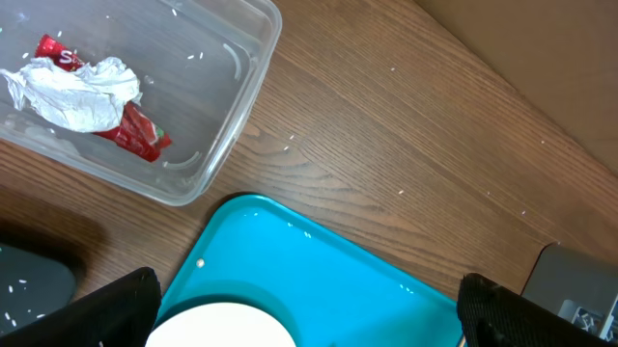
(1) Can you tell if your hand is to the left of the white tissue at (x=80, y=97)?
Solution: no
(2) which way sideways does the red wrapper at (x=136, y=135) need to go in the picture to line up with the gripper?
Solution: right
